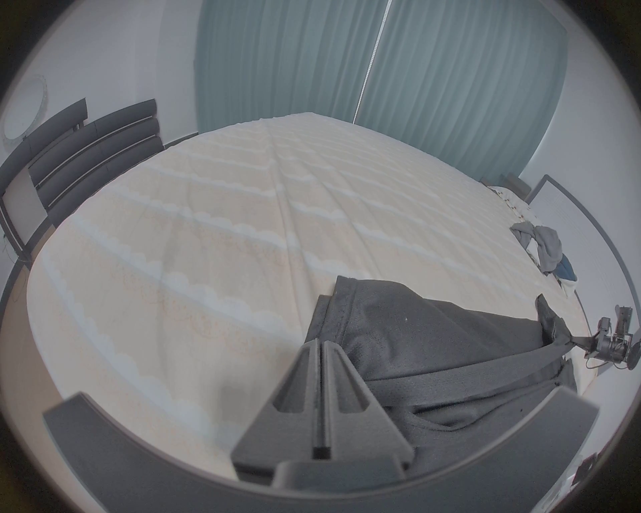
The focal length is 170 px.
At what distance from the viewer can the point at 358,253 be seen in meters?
0.179

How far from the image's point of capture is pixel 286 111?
123.4 cm

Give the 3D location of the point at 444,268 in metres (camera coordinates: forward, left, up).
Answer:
(0.199, -0.167, -0.015)

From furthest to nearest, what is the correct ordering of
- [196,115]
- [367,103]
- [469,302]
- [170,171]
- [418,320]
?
[196,115]
[367,103]
[170,171]
[469,302]
[418,320]

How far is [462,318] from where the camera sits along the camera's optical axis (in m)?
0.135

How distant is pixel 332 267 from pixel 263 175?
19.3cm

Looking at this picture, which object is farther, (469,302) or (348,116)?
(348,116)

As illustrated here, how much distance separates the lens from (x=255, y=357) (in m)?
0.099

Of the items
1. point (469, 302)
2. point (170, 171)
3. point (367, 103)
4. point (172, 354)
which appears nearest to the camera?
point (172, 354)

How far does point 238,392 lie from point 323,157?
0.405 metres

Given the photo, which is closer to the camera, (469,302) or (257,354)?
(257,354)

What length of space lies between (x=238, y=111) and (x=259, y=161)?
1794 millimetres

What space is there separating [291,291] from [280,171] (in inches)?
8.46

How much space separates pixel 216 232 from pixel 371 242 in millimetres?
169

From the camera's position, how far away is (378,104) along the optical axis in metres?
1.025

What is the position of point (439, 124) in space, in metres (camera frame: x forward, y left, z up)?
(0.995, -0.964, 1.061)

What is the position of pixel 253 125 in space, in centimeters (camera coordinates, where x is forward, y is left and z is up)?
(47.0, 22.0, 43.7)

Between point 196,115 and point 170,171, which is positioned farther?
point 196,115

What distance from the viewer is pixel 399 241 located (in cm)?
21.1

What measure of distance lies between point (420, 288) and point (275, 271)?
0.489 feet

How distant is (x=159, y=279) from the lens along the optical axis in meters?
0.112

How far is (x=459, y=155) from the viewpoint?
110.6 centimetres

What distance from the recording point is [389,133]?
1161 mm
